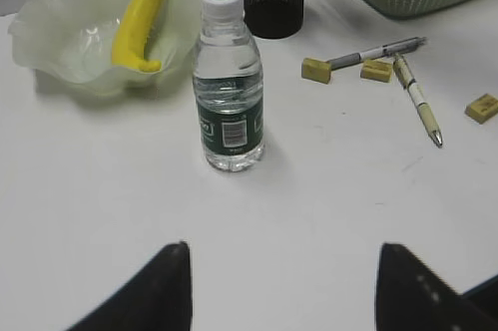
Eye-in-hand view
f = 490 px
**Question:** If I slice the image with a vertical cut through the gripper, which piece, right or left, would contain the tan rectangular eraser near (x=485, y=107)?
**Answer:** right

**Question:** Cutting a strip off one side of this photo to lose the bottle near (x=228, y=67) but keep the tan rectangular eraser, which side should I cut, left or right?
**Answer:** left

